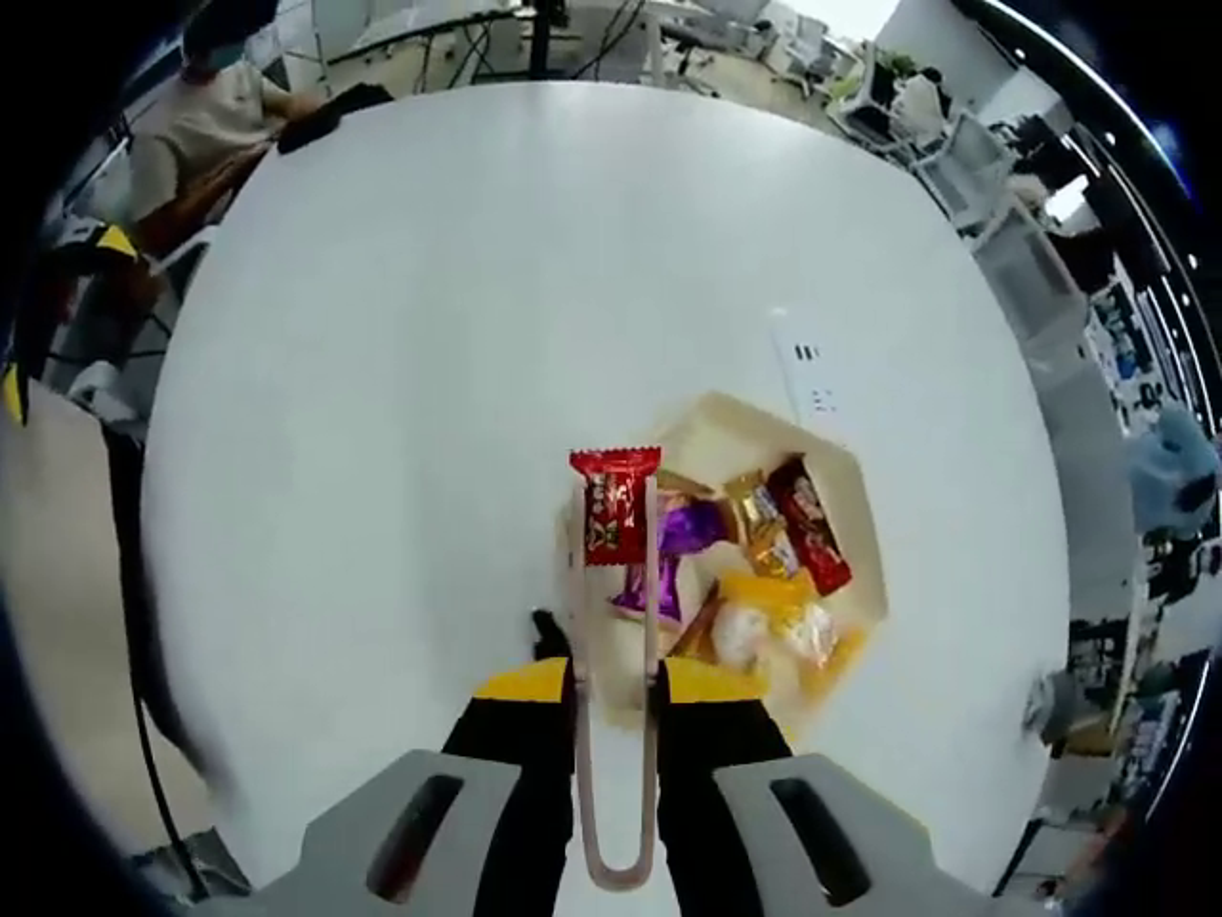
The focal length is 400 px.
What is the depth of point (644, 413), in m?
0.250
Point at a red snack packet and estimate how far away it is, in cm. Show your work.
Pixel: (613, 472)
Opposite edges: (614, 449), (614, 564)
Span in the image = 564 - 449 = 115 px
Physical span ~ 3.6 cm
Distance from the camera = focal length * physical span / span in the image = 400 * 3.6 / 115 = 12.5 cm
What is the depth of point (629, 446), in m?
0.243
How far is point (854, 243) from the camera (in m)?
0.353
